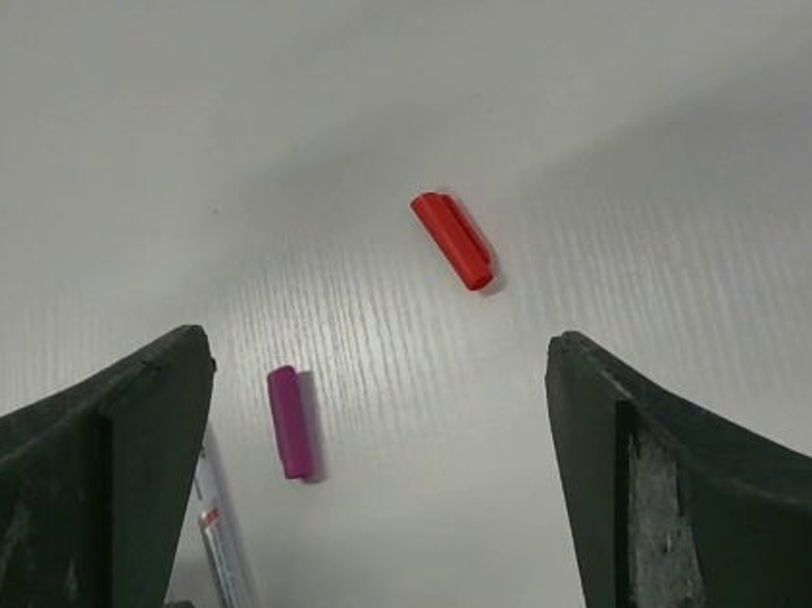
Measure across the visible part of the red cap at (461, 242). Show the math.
Actual span ≈ 4.2 cm
Endpoints: (427, 193), (490, 283)
Span in pixels = sqrt((490 - 427)^2 + (283 - 193)^2) = 110 px
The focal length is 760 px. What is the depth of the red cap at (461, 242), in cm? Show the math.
Distance from the camera = focal length * actual span / span in pixels = 760 * 4.2 / 110 = 29.0 cm
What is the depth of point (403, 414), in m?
0.28
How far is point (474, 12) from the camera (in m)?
0.31
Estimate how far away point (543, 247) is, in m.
0.27
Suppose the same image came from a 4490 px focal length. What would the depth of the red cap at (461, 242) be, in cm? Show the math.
Distance from the camera = focal length * actual span / span in pixels = 4490 * 4.2 / 110 = 171.4 cm
